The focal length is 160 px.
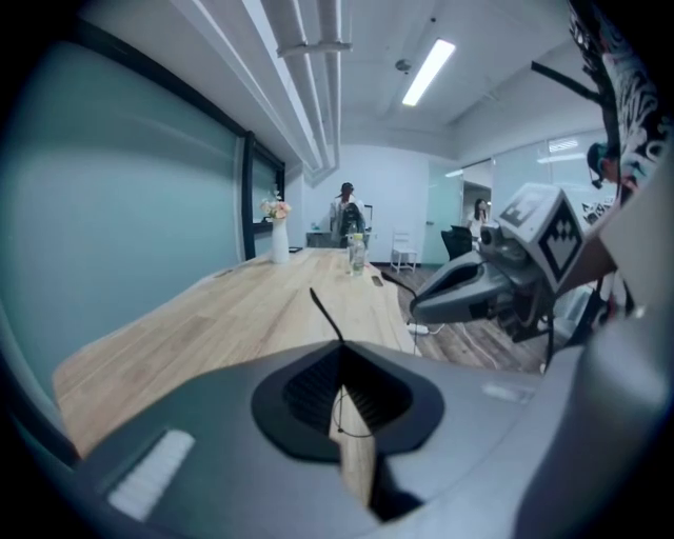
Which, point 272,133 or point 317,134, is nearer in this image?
point 272,133

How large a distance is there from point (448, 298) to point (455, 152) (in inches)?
173.37

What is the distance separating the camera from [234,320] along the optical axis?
33.7 centimetres

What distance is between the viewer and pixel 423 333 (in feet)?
4.461

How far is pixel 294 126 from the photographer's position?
134.0 cm

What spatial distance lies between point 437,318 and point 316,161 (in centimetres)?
298.1

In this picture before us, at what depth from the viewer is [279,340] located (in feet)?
0.961

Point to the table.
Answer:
(316, 288)

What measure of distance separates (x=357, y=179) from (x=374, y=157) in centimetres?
58.0

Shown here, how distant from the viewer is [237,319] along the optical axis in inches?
13.45

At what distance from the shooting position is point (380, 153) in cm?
272.3

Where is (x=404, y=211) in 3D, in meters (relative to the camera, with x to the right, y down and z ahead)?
(1.334, -1.122, 3.015)

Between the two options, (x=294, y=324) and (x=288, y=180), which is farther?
(x=288, y=180)

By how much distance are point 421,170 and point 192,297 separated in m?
3.853

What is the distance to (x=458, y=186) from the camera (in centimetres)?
284.1

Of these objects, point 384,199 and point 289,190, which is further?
point 384,199

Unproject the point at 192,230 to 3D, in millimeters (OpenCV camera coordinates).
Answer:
(-900, -221, 760)

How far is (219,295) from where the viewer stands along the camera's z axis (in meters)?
0.449
